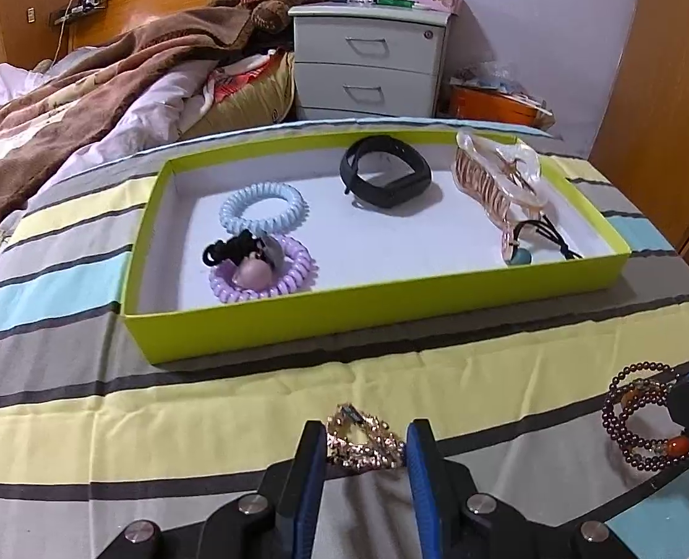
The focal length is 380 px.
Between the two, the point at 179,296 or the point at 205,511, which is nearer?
the point at 205,511

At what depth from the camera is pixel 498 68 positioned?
1.051 m

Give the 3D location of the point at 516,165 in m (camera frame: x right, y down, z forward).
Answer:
(0.121, -0.085, 0.245)

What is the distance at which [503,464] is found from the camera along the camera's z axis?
0.432ft

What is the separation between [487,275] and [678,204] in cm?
80.5

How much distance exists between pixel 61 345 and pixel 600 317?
0.312m

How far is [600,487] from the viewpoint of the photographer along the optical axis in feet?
0.394

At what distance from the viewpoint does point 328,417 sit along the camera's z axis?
0.146 metres

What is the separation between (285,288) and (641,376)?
0.201 metres

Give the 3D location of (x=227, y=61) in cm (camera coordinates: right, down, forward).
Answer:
(-31.6, -59.6, 87.0)

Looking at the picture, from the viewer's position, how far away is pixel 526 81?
1146mm

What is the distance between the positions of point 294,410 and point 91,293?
0.492ft

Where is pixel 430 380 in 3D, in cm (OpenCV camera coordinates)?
(3.8, 4.4, 16.0)

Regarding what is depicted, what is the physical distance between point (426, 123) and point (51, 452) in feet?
1.324

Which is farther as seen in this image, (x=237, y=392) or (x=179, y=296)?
(x=179, y=296)

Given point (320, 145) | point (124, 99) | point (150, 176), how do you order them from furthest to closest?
point (124, 99) → point (150, 176) → point (320, 145)

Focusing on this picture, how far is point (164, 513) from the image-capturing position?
0.114 metres

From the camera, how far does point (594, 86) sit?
41.38 inches

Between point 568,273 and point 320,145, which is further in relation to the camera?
point 320,145

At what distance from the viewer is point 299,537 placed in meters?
0.066

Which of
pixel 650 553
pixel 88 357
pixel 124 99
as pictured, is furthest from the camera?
pixel 124 99

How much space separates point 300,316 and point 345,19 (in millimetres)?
943

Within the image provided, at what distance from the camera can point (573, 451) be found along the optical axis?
13.4cm
